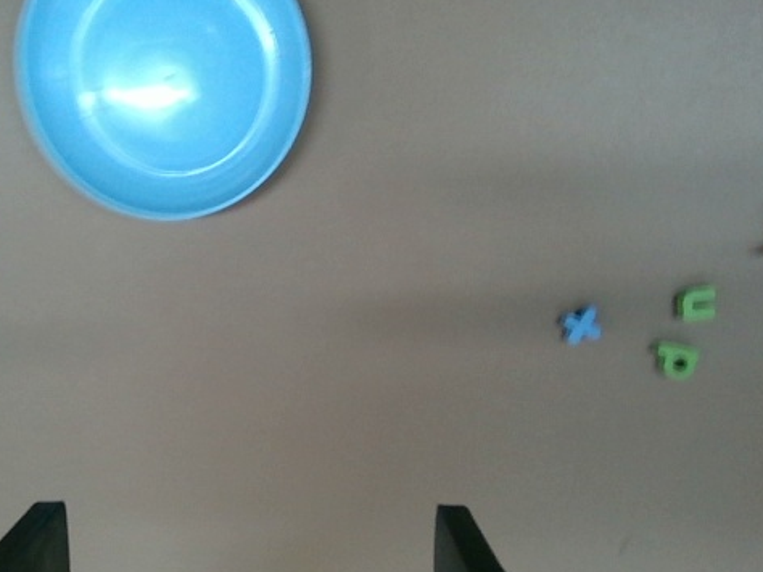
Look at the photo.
| end effector tip to the blue plate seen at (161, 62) distance | 36.8cm |
